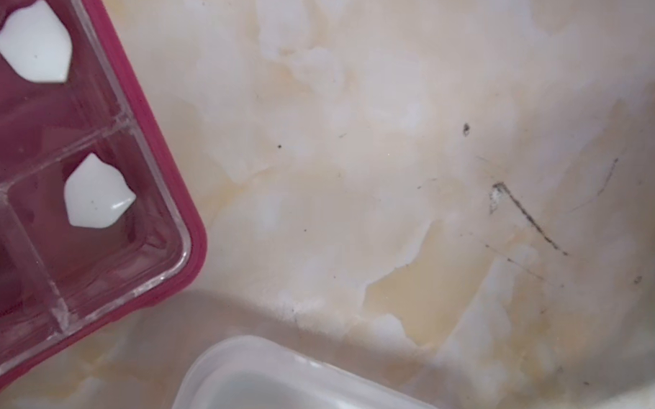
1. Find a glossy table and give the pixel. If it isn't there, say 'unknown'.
492,56
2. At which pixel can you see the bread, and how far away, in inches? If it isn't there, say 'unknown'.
unknown
